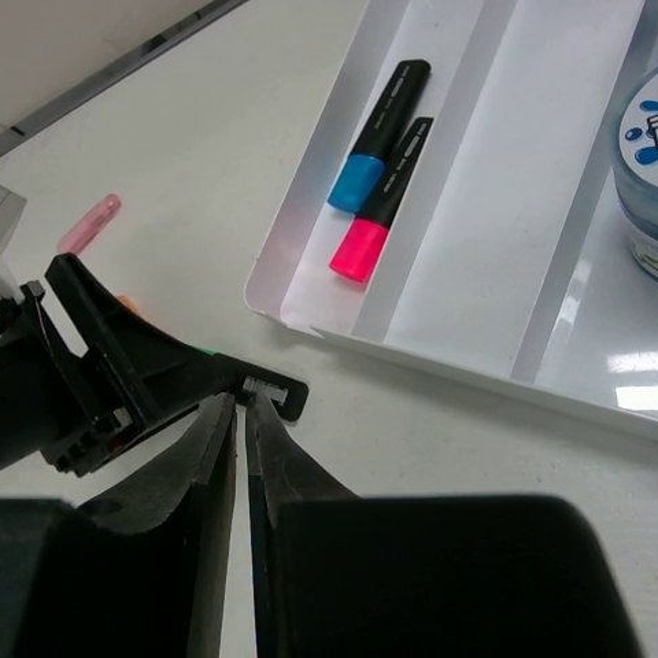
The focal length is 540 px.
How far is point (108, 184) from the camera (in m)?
0.549
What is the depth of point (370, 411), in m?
0.290
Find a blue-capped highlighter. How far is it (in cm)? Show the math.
Pixel: (388, 119)
Edges: (343, 209), (417, 59)
Apparent span = sqrt((417 - 343)**2 + (209 - 59)**2) = 167 px
Physical span ~ 10.5 cm
Distance from the camera = focal length * physical span / apparent span = 540 * 10.5 / 167 = 34.0 cm
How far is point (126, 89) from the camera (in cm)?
59.9
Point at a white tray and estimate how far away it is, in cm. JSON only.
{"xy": [507, 288], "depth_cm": 26.4}
